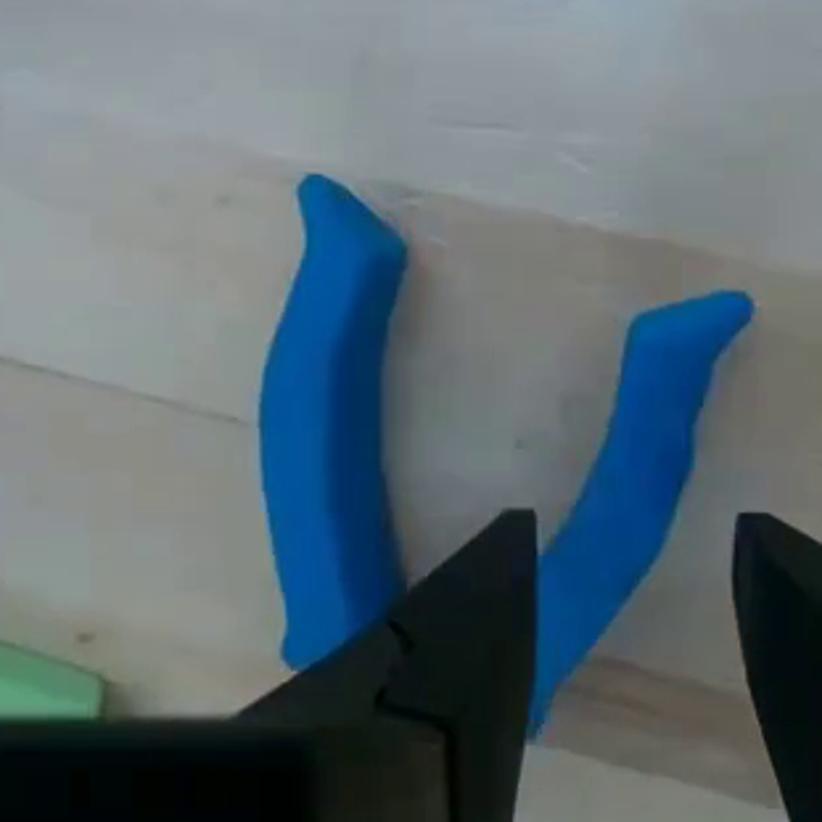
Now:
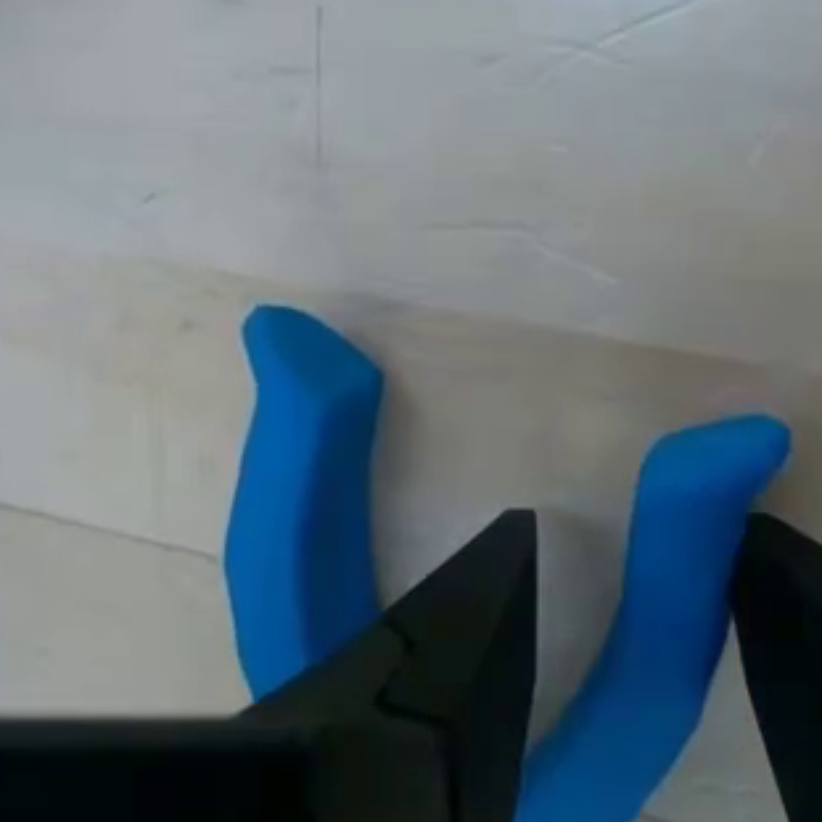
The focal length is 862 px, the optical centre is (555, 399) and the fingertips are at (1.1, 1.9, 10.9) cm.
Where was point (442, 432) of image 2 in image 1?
[452, 303]
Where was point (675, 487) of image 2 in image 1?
[655, 353]
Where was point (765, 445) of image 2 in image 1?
[732, 317]
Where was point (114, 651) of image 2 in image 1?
[123, 509]
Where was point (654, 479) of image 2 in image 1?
[637, 350]
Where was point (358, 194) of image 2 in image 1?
[394, 91]
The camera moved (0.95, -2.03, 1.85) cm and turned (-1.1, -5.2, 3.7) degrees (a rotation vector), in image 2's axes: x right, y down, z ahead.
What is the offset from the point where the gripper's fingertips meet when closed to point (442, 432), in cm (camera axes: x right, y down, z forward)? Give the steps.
Match in image 1: (452, 303)
Lens distortion: small
With the camera's turn undone = (452, 303) rotated by (1.1, 5.2, -3.7) degrees = (524, 291)
Parallax in y = 291 - 432 = -141 px
Pixels from centre = 291 - 399 = -108 px
Depth = (focal length × move down - pixels from centre × move ahead) / parallax = (862 × (-2.03) - (-108) × 1.85) / (-141) = (-1749.86 - (-199.8)) / (-141) = -1550.06 / (-141) = 11.0 cm
Right of the camera = (x - centre x) × depth / focal length = (442 - 555) × 11.0 / 862 = -1.4 cm
Down from the camera = (y - centre y) × depth / focal length = (432 - 399) × 11.0 / 862 = 0.4 cm
From the fingertips = (right, down, depth) - fingertips = (-1.4, 0.4, 11.0) - (1.1, 1.9, 10.9) = (-2.5, -1.5, 0.1) cm
Is that point where the fingertips would close? maybe
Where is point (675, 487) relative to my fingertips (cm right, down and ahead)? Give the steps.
Match in image 1: (655, 353)
Lens distortion: small
With the camera's turn undone = (655, 353) rotated by (1.1, 5.2, -3.7) degrees = (732, 327)
Parallax in y = 327 - 487 = -160 px
Pixels from centre = 327 - 399 = -72 px
Depth = (focal length × move down - pixels from centre × move ahead) / parallax = (862 × (-2.03) - (-72) × 1.85) / (-160) = (-1749.86 - (-133.2)) / (-160) = -1616.66 / (-160) = 10.1 cm
Right of the camera = (x - centre x) × depth / focal length = (675 - 555) × 10.1 / 862 = 1.4 cm
Down from the camera = (y - centre y) × depth / focal length = (487 - 399) × 10.1 / 862 = 1.0 cm
From the fingertips = (right, down, depth) - fingertips = (1.4, 1.0, 10.1) - (1.1, 1.9, 10.9) = (0.3, -0.9, -0.8) cm
Is that point where the fingertips would close? maybe
